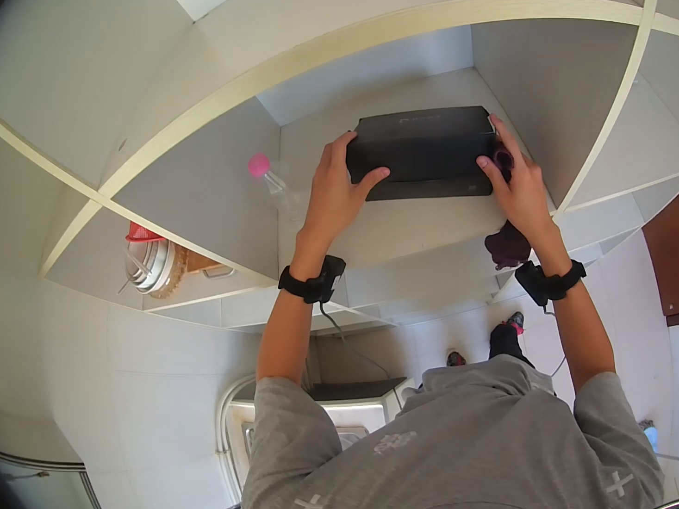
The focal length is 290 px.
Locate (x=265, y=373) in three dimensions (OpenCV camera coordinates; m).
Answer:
(-0.110, 0.172, 0.377)

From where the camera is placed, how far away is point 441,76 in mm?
481

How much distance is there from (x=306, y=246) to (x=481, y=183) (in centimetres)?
25.9

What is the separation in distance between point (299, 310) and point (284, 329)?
3.4 cm

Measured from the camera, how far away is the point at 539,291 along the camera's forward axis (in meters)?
0.34

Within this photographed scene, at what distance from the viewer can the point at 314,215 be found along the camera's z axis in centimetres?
35.6

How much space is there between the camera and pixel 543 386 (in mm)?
438

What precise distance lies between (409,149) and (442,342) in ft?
4.23

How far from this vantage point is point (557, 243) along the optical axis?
282 mm

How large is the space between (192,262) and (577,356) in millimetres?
723

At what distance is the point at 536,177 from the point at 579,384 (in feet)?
1.03

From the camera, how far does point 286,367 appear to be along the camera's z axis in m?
0.38

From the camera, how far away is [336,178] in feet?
1.14

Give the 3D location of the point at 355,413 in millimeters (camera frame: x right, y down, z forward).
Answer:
(34, 445, 709)

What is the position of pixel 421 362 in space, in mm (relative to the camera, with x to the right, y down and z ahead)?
(420, 577, 1387)

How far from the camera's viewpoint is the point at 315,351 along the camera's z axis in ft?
5.07

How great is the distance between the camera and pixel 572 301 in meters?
0.27
